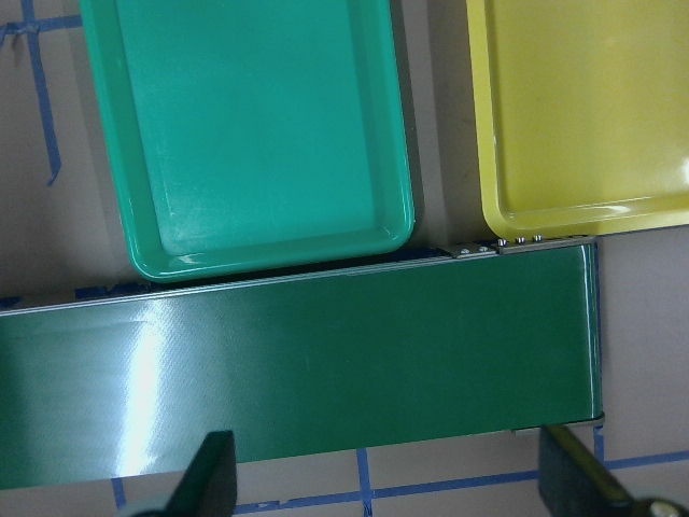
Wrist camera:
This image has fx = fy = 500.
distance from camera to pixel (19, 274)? The estimated depth of pixel (19, 274) from the camera is 46.6 cm.
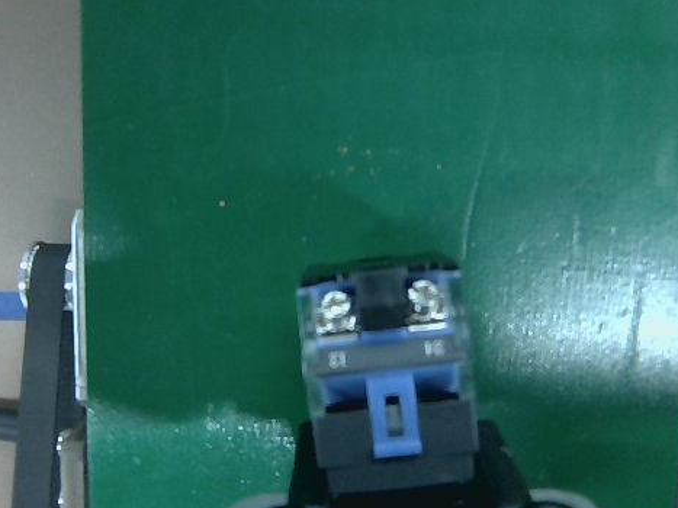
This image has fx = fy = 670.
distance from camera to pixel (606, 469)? The estimated depth of pixel (606, 469) from the camera is 17.3 cm.
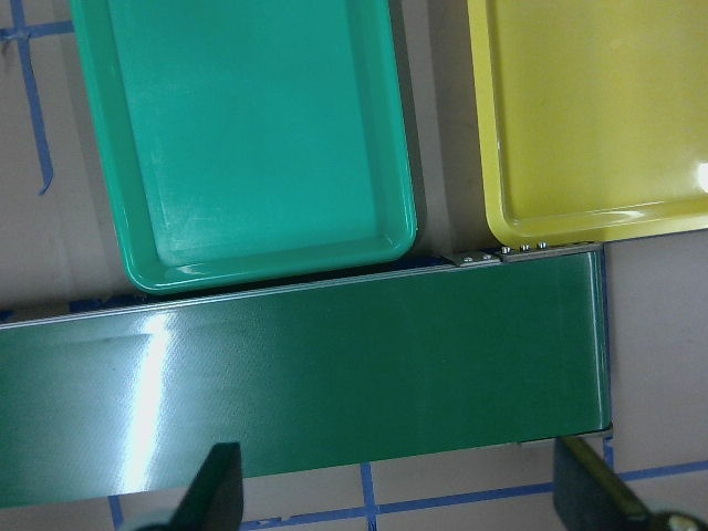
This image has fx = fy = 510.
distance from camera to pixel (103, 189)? The estimated depth of pixel (103, 189) from the camera is 45.3 cm.
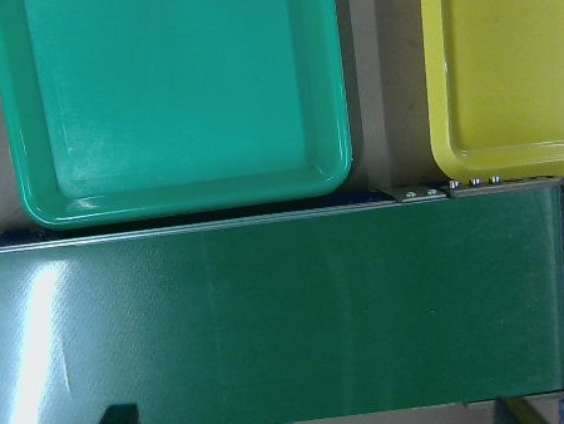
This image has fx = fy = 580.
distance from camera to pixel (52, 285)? The estimated depth of pixel (52, 285) from the camera is 40.2 cm.
